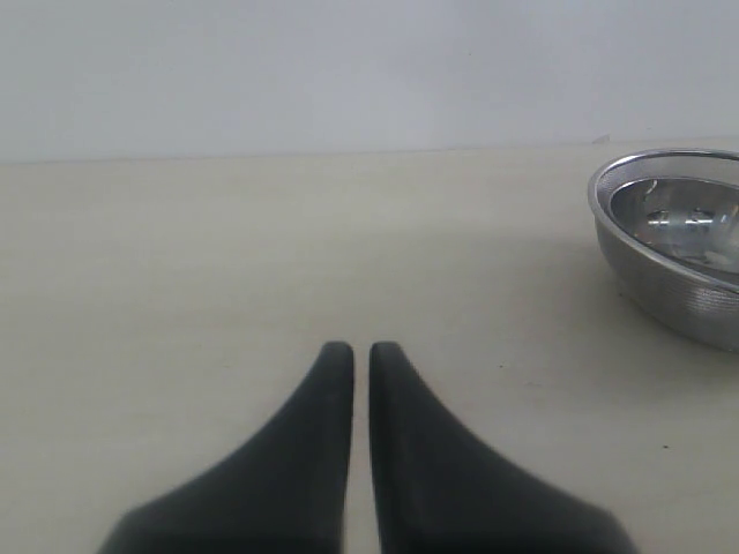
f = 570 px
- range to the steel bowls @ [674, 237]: 45.4 centimetres
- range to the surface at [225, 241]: 51.4 centimetres
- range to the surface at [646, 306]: 40.3 centimetres
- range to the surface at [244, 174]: 63.0 centimetres
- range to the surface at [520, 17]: 61.2 centimetres
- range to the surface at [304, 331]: 41.3 centimetres
